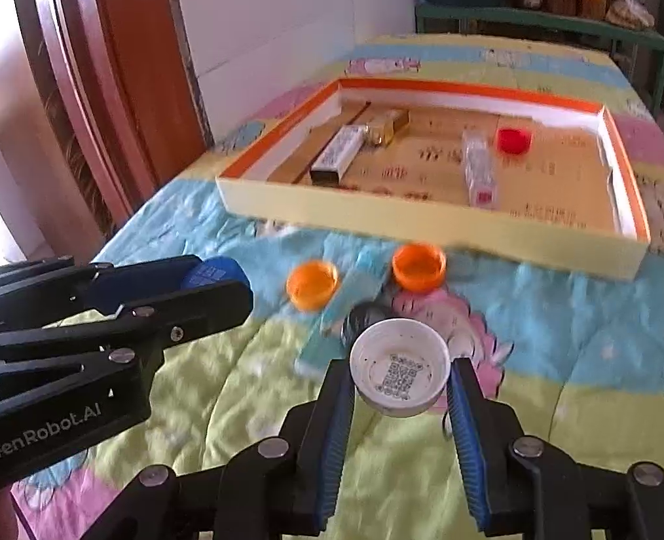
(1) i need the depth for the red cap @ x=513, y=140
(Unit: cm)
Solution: Looks like 31.8 centimeters.
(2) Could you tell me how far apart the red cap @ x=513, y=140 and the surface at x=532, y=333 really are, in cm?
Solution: About 20.7 centimeters, straight-line.
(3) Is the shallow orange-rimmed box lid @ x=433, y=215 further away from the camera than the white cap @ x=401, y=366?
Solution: yes
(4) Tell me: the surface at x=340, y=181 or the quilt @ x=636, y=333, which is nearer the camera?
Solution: The quilt @ x=636, y=333 is closer.
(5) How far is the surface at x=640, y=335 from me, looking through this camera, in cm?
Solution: It's roughly 17.0 centimeters from the lens.
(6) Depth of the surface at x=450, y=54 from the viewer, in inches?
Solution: Maybe 22.8 inches.
